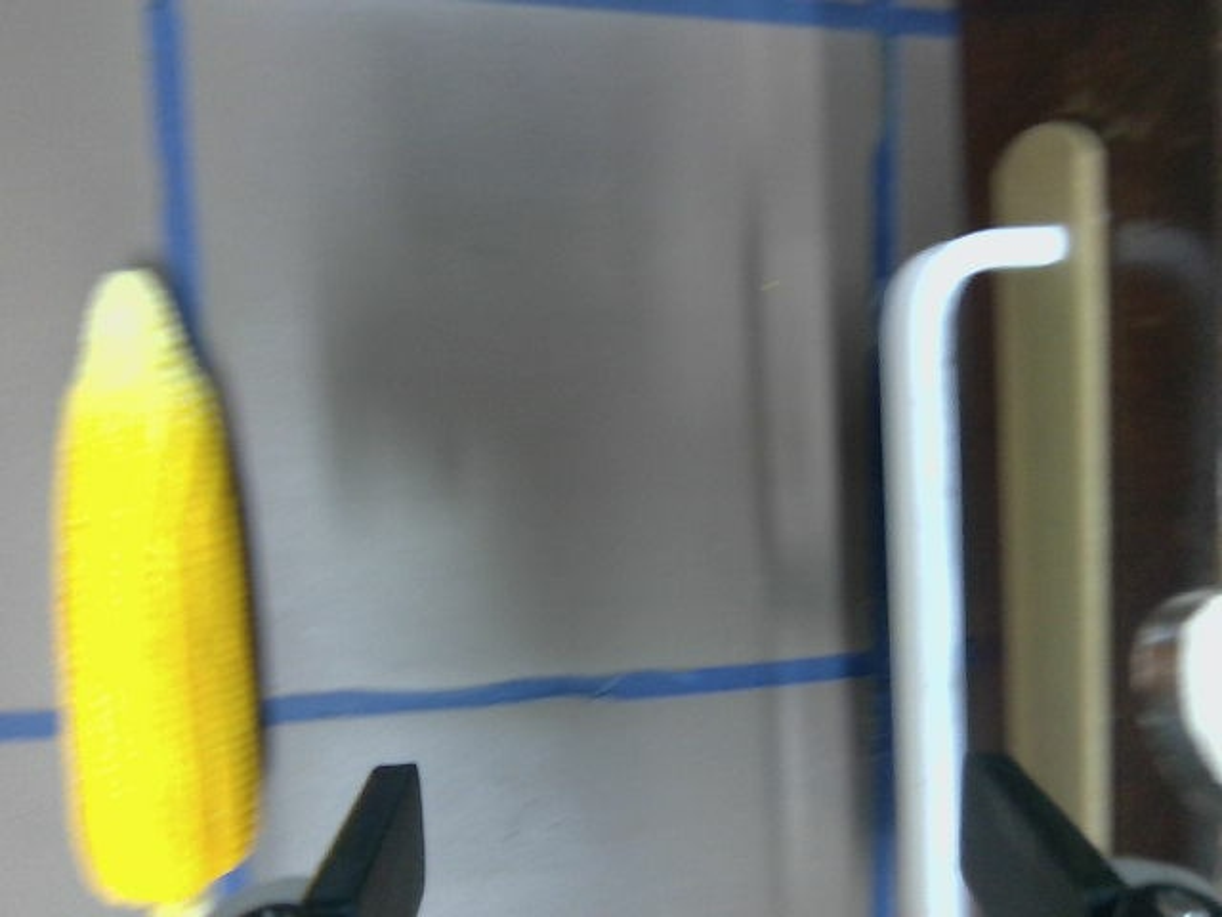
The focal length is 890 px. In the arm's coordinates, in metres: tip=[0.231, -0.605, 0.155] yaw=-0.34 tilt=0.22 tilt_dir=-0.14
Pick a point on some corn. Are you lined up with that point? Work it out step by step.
Corn: at (159, 612)
Spot straight below the gripper: (557, 590)
Gap right in the picture ≈ -0.119 m
Gap up in the picture ≈ 0.012 m (measured parallel to the ground, though from here the point appears below the landing spot)
Picture right, in the arm's axes = (cos(yaw), sin(yaw)) = (cos(-0.34), sin(-0.34)) = (0.943, -0.333)
Picture up, in the arm's axes = (-sin(yaw), cos(yaw)) = (0.333, 0.943)
Move = gap right × picture right + gap up × picture up = -0.119 × (0.943, -0.333) + 0.012 × (0.333, 0.943) = (-0.108, 0.051) m
Goal = tip + move = (0.231, -0.605) + (-0.108, 0.051) = (0.123, -0.554) m
Length of the move = √((-0.108)² + 0.051²) = 0.119 m
Lined up (within 0.02 m)? 0.119 ≥ 0.02, so no
